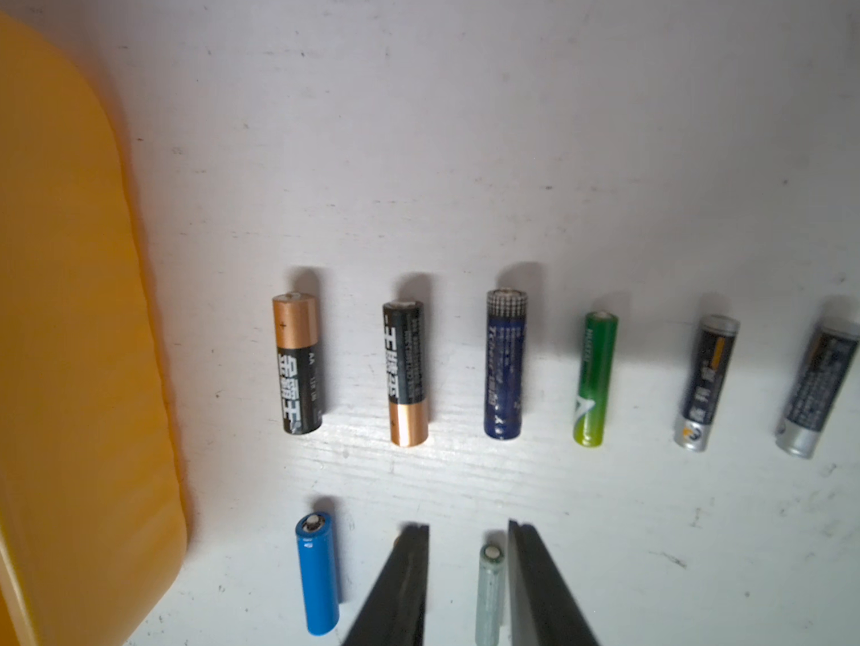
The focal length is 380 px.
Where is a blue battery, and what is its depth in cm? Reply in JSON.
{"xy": [318, 574], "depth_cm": 15.8}
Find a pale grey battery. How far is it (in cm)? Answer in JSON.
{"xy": [489, 597], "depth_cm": 15.6}
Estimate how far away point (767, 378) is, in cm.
12.6
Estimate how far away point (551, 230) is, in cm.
12.4
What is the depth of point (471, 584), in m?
0.162
